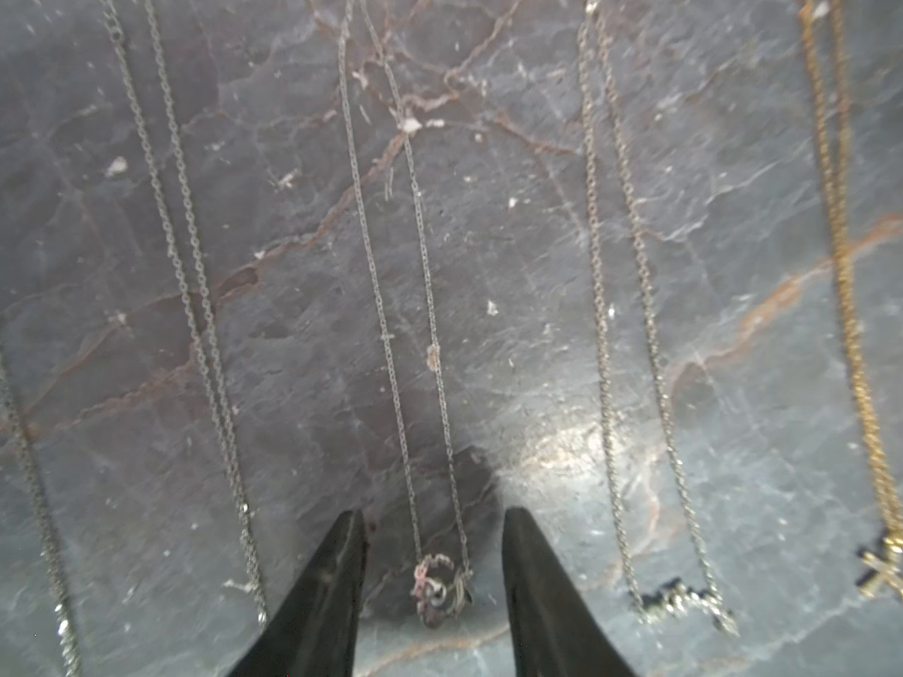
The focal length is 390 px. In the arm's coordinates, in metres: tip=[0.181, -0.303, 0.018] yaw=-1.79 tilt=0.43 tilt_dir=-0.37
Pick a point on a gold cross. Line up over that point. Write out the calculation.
Gold cross: pixel (883, 568)
Where the gripper would land: (423, 516)
Error right in the picture ≈ 0.130 m
Error up in the picture ≈ -0.017 m
Picture right, in the arm's axes = (cos(yaw), sin(yaw)) = (cos(-1.79), sin(-1.79)) = (-0.217, -0.976)
Picture up, in the arm's axes = (-sin(yaw), cos(yaw)) = (0.976, -0.217)
Move = error right × picture right + error up × picture up = 0.130 × (-0.217, -0.976) + (-0.017) × (0.976, -0.217) = (-0.045, -0.123) m
Target = tip + move = (0.181, -0.303) + (-0.045, -0.123) = (0.136, -0.426) m
Distance to move = √((-0.045)² + (-0.123)²) = 0.131 m
Lined up before moving (within 0.02 m)? 0.131 ≥ 0.02, so no
